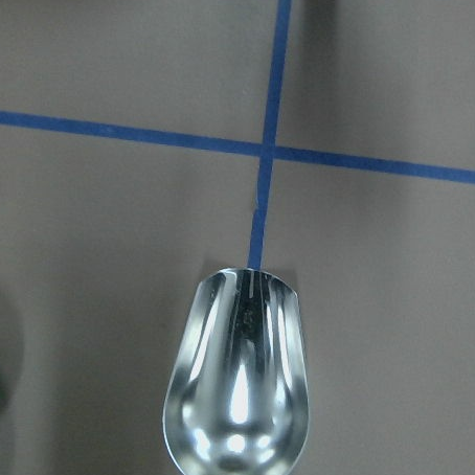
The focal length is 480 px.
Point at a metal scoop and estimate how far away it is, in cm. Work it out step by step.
Pixel: (236, 410)
Edges: (170, 383), (306, 383)
Size in the image = 306 − 170 = 136 px
True size ≈ 9.4 cm
Depth = focal length × true size ÷ size in the image = 480 × 9.4 ÷ 136 = 33.2 cm
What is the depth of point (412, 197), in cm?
36.8
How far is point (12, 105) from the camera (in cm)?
35.6
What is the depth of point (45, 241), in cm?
35.5
